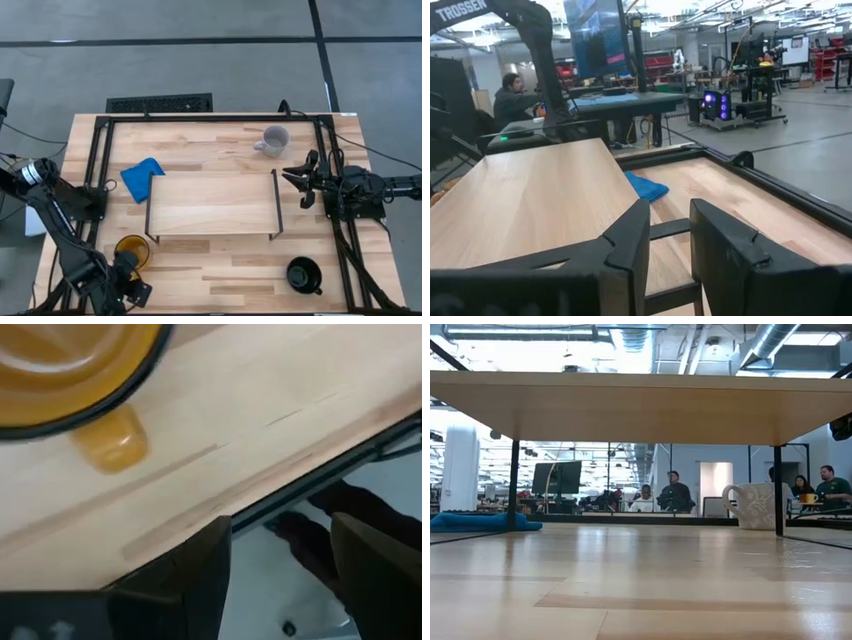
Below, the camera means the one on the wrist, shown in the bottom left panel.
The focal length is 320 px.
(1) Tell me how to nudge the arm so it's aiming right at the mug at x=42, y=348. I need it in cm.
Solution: Left by 12.0 centimeters and up by 6.1 centimeters
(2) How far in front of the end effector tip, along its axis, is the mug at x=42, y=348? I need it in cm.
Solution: 8.0 centimeters
